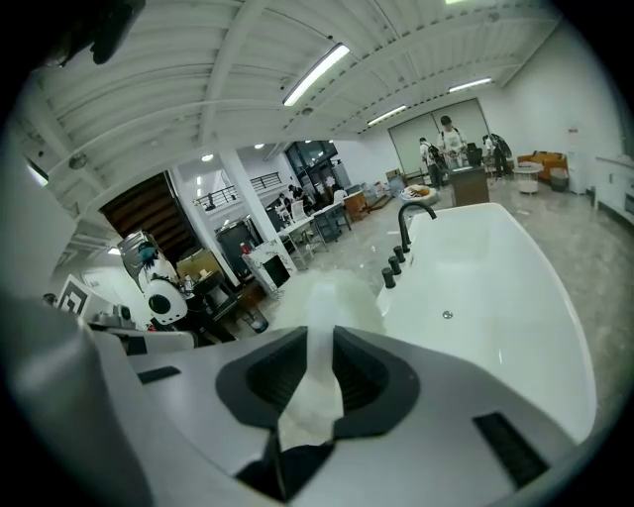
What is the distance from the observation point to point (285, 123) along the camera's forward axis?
2642mm

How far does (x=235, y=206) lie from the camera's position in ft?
26.021

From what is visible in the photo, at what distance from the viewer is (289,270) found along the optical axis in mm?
2292

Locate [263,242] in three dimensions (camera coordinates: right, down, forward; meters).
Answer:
(-1.163, -0.279, 2.939)

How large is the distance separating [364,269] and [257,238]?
218.3 centimetres

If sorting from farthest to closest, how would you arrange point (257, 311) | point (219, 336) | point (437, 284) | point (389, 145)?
point (389, 145) > point (257, 311) > point (219, 336) > point (437, 284)

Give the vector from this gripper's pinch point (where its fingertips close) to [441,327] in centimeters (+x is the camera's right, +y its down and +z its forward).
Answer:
(73.1, 37.4, 59.5)

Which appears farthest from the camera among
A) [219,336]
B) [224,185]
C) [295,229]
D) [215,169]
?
[224,185]

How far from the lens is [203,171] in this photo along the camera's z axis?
17.832ft

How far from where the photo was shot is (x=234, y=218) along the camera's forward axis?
7961mm

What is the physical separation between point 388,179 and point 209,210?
8894 millimetres

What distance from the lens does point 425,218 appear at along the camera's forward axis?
45.13 inches

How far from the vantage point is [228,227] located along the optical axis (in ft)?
7.810

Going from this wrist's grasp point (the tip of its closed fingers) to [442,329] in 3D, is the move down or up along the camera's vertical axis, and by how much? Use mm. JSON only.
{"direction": "down", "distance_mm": 382}

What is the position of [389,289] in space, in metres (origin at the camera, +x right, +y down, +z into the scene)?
(0.307, 0.149, 0.618)

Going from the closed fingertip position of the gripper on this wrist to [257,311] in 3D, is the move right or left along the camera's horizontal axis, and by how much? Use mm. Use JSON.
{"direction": "left", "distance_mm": 762}

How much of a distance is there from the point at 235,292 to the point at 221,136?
2.792m

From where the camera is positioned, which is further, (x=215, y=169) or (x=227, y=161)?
(x=215, y=169)

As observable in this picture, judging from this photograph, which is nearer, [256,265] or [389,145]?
[256,265]

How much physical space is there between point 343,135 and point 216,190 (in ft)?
23.785

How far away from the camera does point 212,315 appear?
176.5 centimetres

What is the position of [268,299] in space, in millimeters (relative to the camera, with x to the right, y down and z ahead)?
(-821, 704, 2290)

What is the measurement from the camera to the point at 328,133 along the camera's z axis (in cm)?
384.8

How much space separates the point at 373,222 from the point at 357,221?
82.0 cm

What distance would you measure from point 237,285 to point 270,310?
2.768ft

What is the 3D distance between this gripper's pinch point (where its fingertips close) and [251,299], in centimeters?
253.0

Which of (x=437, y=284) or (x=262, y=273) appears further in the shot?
(x=262, y=273)
